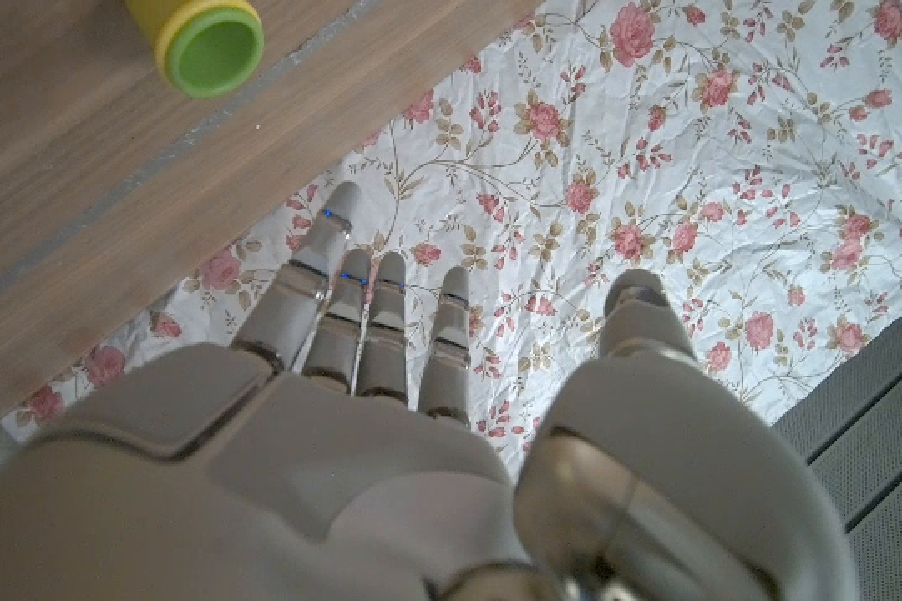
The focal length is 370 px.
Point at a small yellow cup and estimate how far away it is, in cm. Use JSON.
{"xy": [217, 57], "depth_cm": 19.2}
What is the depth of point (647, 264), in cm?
64.0
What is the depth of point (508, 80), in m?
0.579
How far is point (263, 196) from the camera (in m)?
0.468
